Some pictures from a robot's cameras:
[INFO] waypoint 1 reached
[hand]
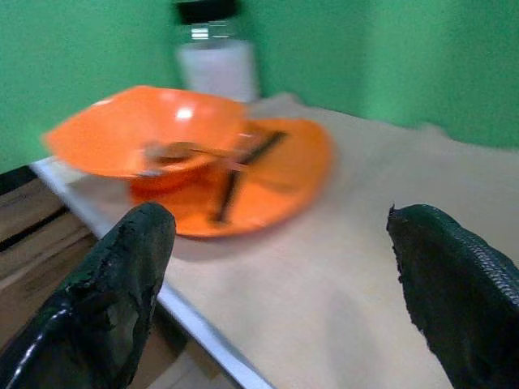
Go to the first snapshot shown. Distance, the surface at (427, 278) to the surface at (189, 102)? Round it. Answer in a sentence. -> The surface at (189, 102) lies at a distance from the surface at (427, 278) of about 37 centimetres.
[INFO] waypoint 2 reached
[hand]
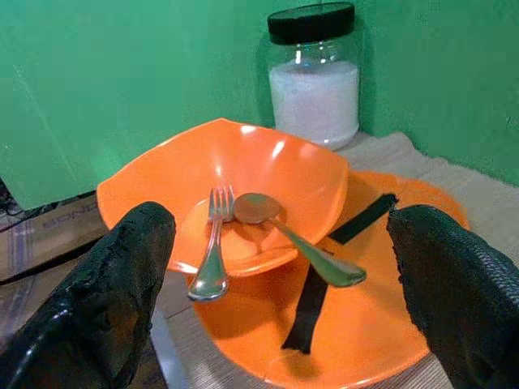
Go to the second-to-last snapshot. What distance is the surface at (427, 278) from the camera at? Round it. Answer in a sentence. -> Measured from the camera, the surface at (427, 278) is 8 centimetres away.
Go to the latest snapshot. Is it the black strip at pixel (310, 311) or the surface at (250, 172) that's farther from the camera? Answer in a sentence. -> When the black strip at pixel (310, 311) and the surface at (250, 172) are compared by camera distance, the farther is the surface at (250, 172).
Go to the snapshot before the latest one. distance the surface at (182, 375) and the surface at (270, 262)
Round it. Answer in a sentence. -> The Euclidean distance from the surface at (182, 375) to the surface at (270, 262) measures 78 centimetres.
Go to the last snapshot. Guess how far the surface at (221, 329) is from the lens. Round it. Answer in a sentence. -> The surface at (221, 329) sits 22 centimetres from the camera.
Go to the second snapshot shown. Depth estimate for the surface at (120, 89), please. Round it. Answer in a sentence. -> The picture puts the surface at (120, 89) at a depth of 40 centimetres.
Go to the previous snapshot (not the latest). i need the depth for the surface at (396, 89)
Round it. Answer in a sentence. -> The surface at (396, 89) appears at a camera distance of 39 centimetres.
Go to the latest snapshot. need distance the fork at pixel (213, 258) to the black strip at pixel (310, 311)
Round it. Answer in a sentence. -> The fork at pixel (213, 258) and the black strip at pixel (310, 311) are 8 centimetres apart.
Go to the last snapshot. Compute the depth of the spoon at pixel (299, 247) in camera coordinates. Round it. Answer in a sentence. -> The depth of the spoon at pixel (299, 247) is 20 centimetres.
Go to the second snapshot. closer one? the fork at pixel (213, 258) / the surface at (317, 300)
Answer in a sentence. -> In the comparison between the fork at pixel (213, 258) and the surface at (317, 300), the closer to the camera is the fork at pixel (213, 258).
